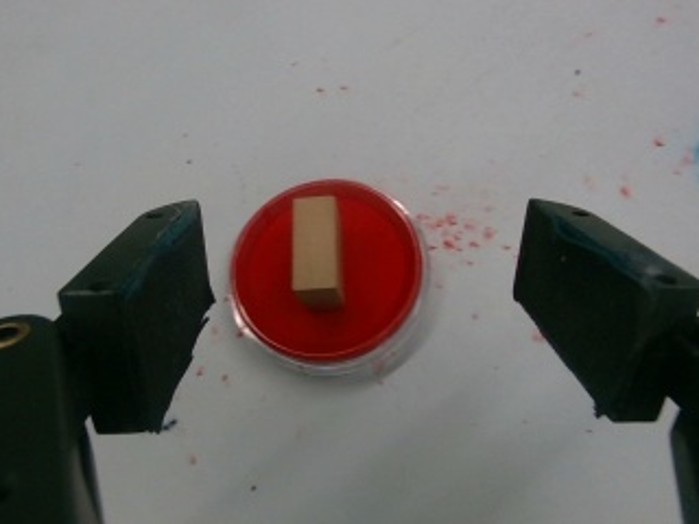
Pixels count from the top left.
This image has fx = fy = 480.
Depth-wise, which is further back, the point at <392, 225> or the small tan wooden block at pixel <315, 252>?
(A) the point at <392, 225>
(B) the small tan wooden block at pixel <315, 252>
(A)

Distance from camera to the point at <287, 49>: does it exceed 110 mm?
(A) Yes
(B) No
(A)

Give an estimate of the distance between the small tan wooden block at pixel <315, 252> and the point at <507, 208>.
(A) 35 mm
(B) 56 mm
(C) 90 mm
(C)

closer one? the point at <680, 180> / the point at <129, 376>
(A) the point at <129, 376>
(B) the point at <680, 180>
(A)

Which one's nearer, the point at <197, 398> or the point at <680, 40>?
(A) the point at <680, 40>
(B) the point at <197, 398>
(B)

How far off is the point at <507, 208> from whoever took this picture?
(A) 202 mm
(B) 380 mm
(A)

